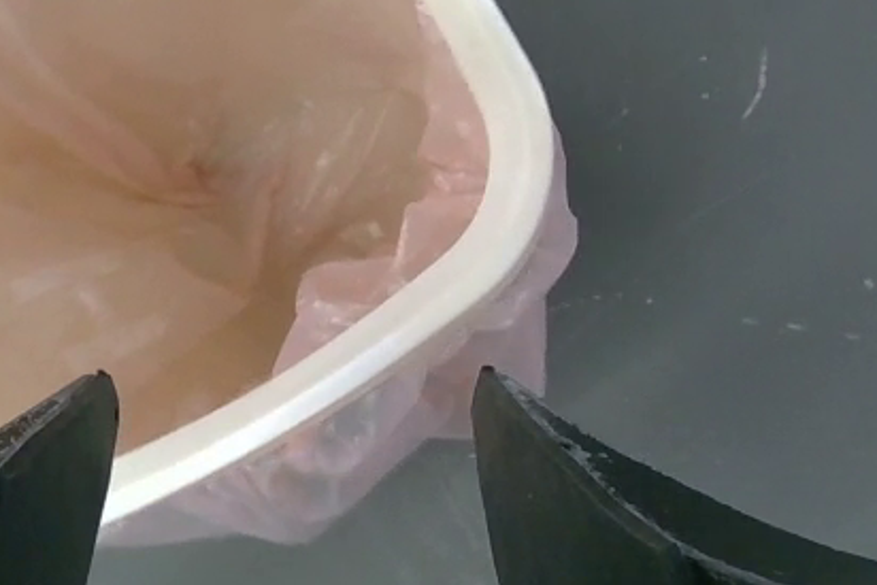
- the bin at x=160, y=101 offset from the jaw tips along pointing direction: 0.265 m
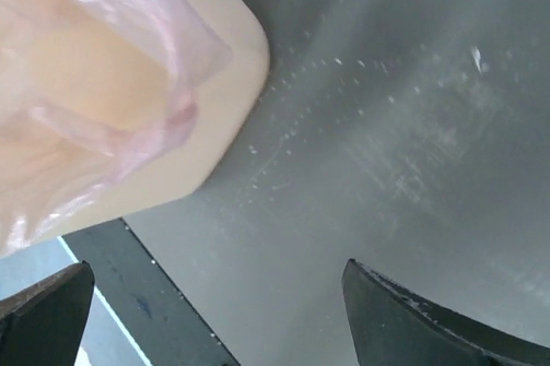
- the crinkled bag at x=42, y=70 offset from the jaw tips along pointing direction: 0.083 m
